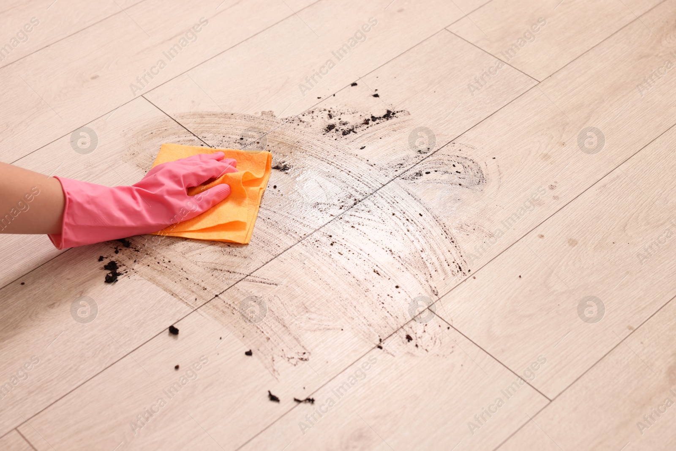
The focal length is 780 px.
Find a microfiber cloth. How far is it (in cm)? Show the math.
Pixel: (234, 205)
Opposite edges: (199, 239), (249, 151)
Size in the image = √((249 − 199)² + (239 − 151)²) = 101 px
Actual size ≈ 14.2 cm
Depth = focal length × actual size / size in the image = 780 × 14.2 / 101 = 109.7 cm
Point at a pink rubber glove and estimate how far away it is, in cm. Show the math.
Pixel: (140, 200)
Opposite edges: (49, 236), (236, 171)
Size in the image = √((236 − 49)² + (236 − 171)²) = 198 px
Actual size ≈ 26.9 cm
Depth = focal length × actual size / size in the image = 780 × 26.9 / 198 = 106.0 cm
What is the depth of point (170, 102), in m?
1.234
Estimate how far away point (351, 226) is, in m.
1.071
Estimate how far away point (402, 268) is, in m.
1.028
